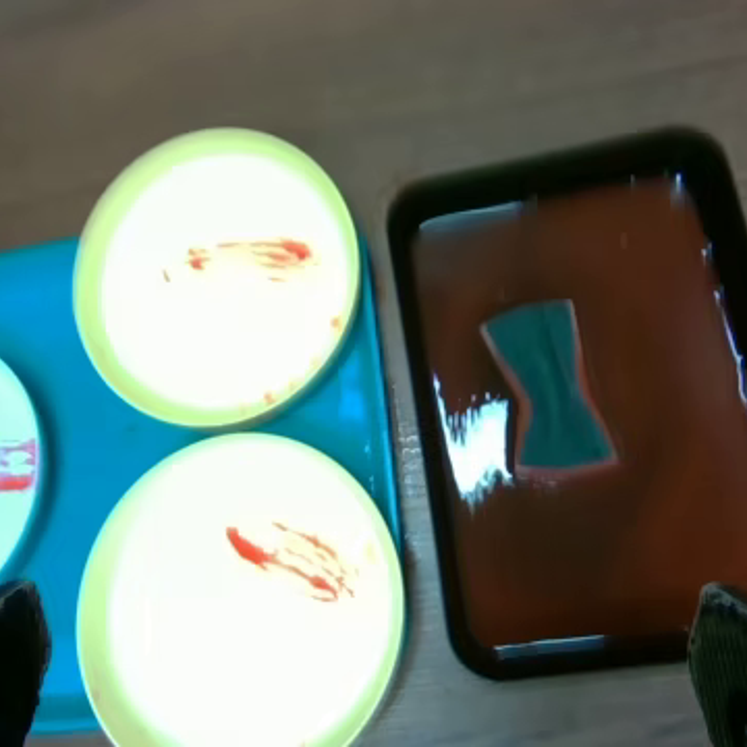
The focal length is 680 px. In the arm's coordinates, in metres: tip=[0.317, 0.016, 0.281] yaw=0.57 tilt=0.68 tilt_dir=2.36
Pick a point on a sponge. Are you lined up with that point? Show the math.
Sponge: pixel (563, 443)
Spot straight below the gripper: (459, 552)
Offset right in the picture: about 0.059 m
Offset up in the picture: about 0.058 m
Picture right, in the arm's axes = (cos(yaw), sin(yaw)) = (cos(0.57), sin(0.57)) = (0.842, 0.540)
Picture up, in the arm's axes = (-sin(yaw), cos(yaw)) = (-0.540, 0.842)
Move = offset right * picture right + offset up * picture up = 0.059 * (0.842, 0.540) + 0.058 * (-0.540, 0.842) = (0.018, 0.081) m
Goal = tip + move = (0.317, 0.016) + (0.018, 0.081) = (0.335, 0.097) m
Distance to move = sqrt(0.018^2 + 0.081^2) = 0.083 m
Lined up (within 0.02 m)? 0.083 >= 0.02, so no
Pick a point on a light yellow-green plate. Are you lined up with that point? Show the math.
Light yellow-green plate: pixel (216, 258)
Spot straight below the gripper: (459, 552)
Offset right in the picture: about -0.149 m
Offset up in the picture: about 0.180 m
Picture right, in the arm's axes = (cos(yaw), sin(yaw)) = (cos(0.57), sin(0.57)) = (0.842, 0.540)
Picture up, in the arm's axes = (-sin(yaw), cos(yaw)) = (-0.540, 0.842)
Move = offset right * picture right + offset up * picture up = -0.149 * (0.842, 0.540) + 0.180 * (-0.540, 0.842) = (-0.223, 0.071) m
Goal = tip + move = (0.317, 0.016) + (-0.223, 0.071) = (0.094, 0.087) m
Distance to move = sqrt((-0.223)^2 + 0.071^2) = 0.234 m
Lined up (within 0.02 m)? 0.234 >= 0.02, so no
